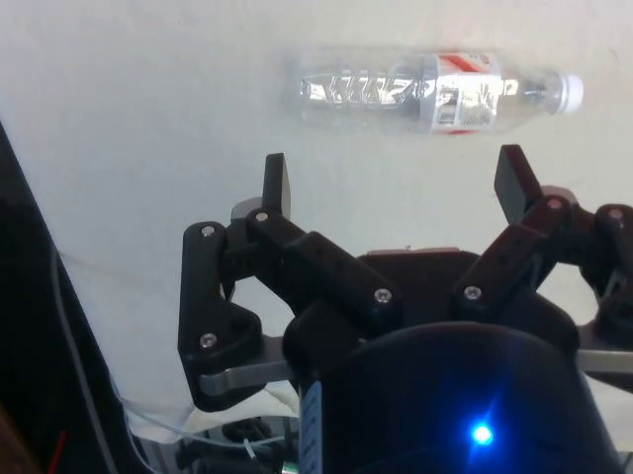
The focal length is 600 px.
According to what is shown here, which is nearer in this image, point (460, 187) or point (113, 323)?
point (460, 187)

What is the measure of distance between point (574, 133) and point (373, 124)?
18.4cm

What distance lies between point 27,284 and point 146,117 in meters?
0.378

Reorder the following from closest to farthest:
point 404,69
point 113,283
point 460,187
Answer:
point 404,69
point 460,187
point 113,283

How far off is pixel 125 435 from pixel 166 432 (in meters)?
0.091

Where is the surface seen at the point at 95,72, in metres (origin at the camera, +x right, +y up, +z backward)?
(-0.189, 0.149, -0.513)

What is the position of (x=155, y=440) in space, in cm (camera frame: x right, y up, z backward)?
(-23.7, -28.2, -88.3)

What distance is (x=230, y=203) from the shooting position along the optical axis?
0.605 m

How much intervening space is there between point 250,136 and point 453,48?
0.193 m

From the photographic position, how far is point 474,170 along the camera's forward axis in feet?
1.902

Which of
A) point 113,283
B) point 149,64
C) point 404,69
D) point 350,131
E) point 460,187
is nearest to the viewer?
point 404,69

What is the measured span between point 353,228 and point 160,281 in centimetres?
22.8

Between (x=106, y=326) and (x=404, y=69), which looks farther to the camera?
(x=106, y=326)

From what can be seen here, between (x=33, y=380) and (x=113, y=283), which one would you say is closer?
(x=113, y=283)

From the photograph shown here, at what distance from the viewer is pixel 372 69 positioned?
1.671 ft

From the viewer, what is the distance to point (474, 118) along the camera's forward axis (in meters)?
0.469

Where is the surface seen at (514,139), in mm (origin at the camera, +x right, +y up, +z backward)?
(181, 100, -558)

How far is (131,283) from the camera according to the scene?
68.0 cm

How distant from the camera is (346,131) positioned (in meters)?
0.551

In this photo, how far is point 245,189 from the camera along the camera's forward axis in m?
0.594

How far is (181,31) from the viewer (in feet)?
1.608

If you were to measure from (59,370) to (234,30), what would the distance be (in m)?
0.655

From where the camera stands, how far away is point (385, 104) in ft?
1.634
